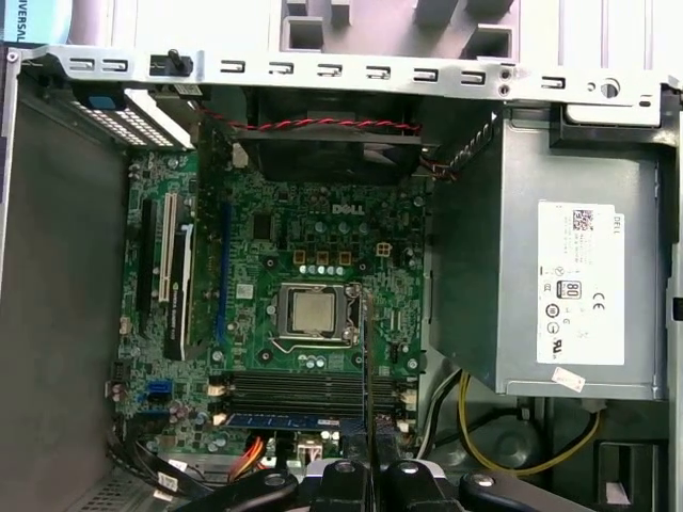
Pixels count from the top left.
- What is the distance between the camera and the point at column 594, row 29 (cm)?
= 37.4
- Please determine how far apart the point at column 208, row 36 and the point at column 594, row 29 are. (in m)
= 0.342
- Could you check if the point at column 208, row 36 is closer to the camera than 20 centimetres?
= no
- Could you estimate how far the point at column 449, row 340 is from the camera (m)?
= 0.287
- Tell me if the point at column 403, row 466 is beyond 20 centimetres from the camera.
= no
